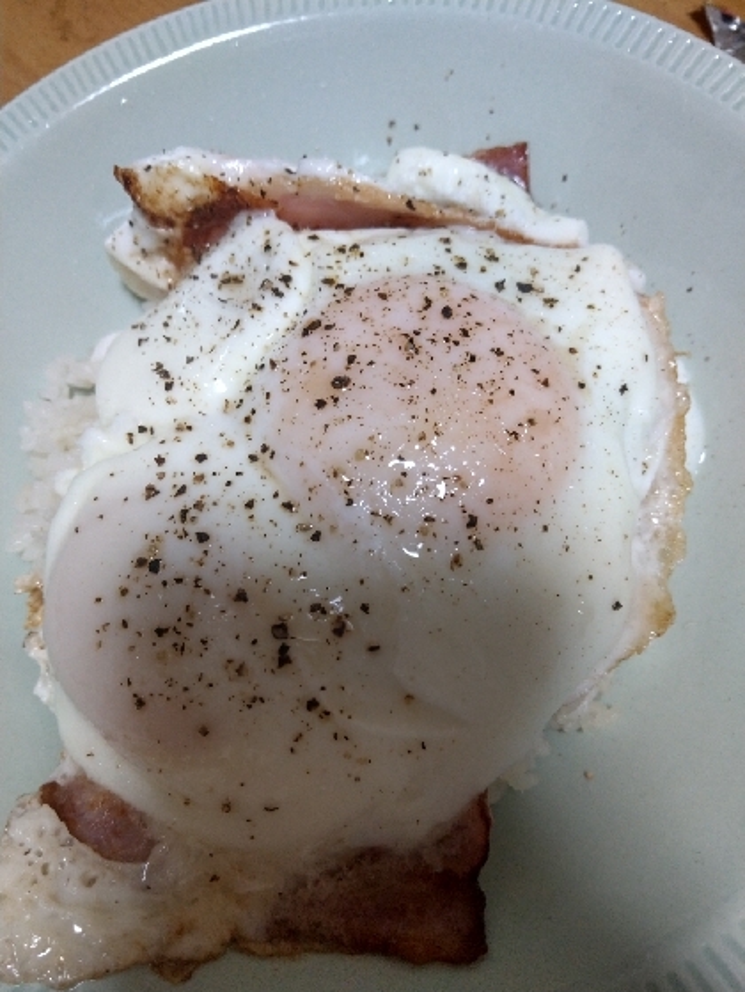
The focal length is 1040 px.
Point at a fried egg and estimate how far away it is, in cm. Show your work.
Pixel: (359, 522)
Edge pixels: (119, 794), (603, 245)
Span in the image = √((603 - 119)² + (794 - 245)²) = 732 px
Real span ≈ 11.1 cm
Depth = focal length × real span / span in the image = 1040 × 11.1 / 732 = 15.8 cm
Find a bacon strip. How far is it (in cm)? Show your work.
Pixel: (298, 203)
Edge pixels: (139, 206), (525, 185)
Span in the image = √((525 - 139)² + (206 - 185)²) = 387 px
Real span ≈ 7.1 cm
Depth = focal length × real span / span in the image = 1040 × 7.1 / 387 = 19.1 cm
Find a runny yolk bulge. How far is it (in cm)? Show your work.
Pixel: (415, 416)
Edge pixels: (259, 405), (575, 426)
Span in the image = √((575 - 259)² + (426 - 405)²) = 317 px
Real span ≈ 4.8 cm
Depth = focal length × real span / span in the image = 1040 × 4.8 / 317 = 15.7 cm
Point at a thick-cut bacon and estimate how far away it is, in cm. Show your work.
Pixel: (337, 891)
Edge pixels: (43, 803), (483, 916)
Span in the image = √((483 - 43)² + (916 - 803)²) = 454 px
Real span ≈ 7.2 cm
Depth = focal length × real span / span in the image = 1040 × 7.2 / 454 = 16.5 cm
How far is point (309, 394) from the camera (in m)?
0.16
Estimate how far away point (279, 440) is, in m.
0.16
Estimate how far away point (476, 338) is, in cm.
16.4
